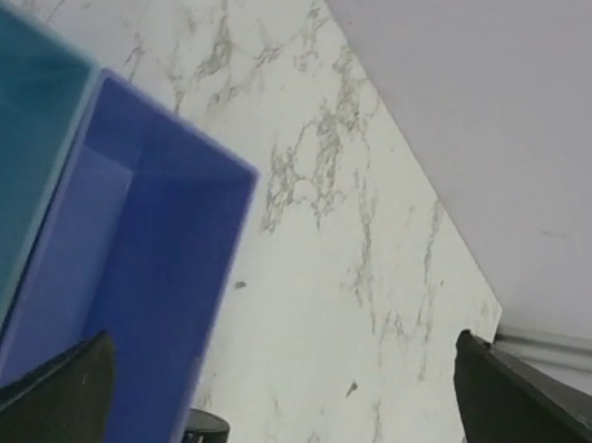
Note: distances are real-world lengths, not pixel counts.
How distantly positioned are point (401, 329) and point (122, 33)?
0.30 m

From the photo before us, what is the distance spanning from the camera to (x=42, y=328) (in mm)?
233

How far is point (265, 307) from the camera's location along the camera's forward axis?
1.110 feet

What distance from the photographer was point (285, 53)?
33.9 cm

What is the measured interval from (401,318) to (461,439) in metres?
0.20

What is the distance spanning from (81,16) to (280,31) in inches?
4.81

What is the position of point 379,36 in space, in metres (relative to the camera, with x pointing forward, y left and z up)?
(0.371, -0.050, 0.111)

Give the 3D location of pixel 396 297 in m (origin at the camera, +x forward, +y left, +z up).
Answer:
(0.454, -0.076, -0.058)

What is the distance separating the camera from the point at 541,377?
0.11 meters

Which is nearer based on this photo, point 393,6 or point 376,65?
point 393,6

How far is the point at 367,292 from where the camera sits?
1.385 feet

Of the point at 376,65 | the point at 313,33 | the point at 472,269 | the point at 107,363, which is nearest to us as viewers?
the point at 107,363

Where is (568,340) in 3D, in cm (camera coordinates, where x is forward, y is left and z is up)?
(62.5, -28.4, -12.5)

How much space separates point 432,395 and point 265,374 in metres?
0.23

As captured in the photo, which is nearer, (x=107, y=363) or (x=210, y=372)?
(x=107, y=363)

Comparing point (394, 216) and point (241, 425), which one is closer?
point (241, 425)

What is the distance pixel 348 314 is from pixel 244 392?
0.10 meters

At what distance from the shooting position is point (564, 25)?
314 mm

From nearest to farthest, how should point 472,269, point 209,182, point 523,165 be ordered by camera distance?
1. point 209,182
2. point 523,165
3. point 472,269

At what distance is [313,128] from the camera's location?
1.191 ft

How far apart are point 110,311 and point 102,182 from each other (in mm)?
53

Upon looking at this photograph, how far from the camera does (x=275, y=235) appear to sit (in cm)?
34.2

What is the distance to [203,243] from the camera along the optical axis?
0.23 m
